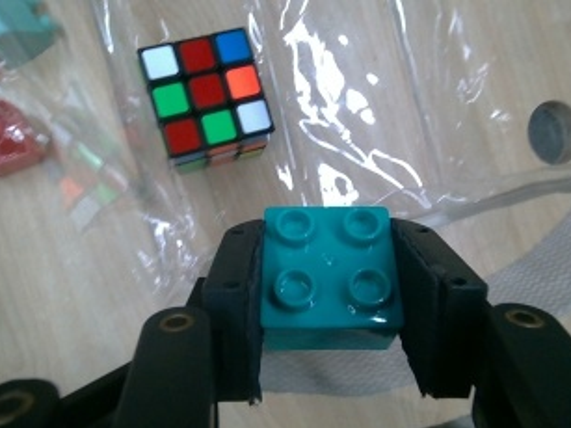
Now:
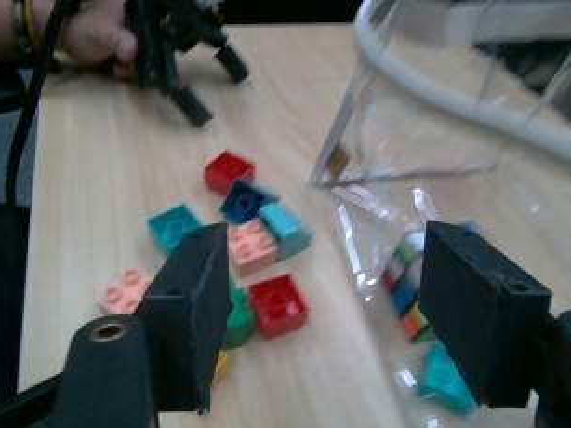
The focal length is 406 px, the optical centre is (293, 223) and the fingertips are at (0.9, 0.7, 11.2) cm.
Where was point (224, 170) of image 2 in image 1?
out of view
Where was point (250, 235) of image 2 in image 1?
out of view
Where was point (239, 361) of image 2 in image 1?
out of view
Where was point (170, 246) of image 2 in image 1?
out of view
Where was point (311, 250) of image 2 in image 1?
[58, 45]
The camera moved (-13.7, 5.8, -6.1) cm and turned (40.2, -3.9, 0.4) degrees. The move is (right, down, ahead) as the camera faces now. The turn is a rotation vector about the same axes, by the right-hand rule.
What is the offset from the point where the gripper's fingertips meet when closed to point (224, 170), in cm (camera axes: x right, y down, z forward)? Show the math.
Same point in image 1: out of view, so can't triangulate
Estimated depth ≈ 33.9 cm
Right of the camera = (x - centre x) * depth / focal length = (224 - 293) * 33.9 / 406 = -5.8 cm
Down from the camera = (y - centre y) * depth / focal length = (170 - 223) * 33.9 / 406 = -4.4 cm
From the fingertips = (right, down, depth) - fingertips = (-5.8, -4.4, 33.9) - (0.9, 0.7, 11.2) = (-6.7, -5.1, 22.7) cm
Would the fingertips close on that exact spot? no
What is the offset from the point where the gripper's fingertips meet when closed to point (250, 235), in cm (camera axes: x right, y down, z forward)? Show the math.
Same point in image 1: out of view, so can't triangulate
Estimated depth ≈ 29.8 cm
Right of the camera = (x - centre x) * depth / focal length = (250 - 293) * 29.8 / 406 = -3.2 cm
Down from the camera = (y - centre y) * depth / focal length = (235 - 223) * 29.8 / 406 = 0.9 cm
From the fingertips = (right, down, depth) - fingertips = (-3.2, 0.9, 29.8) - (0.9, 0.7, 11.2) = (-4.1, 0.2, 18.6) cm
Would the fingertips close on that exact spot? no
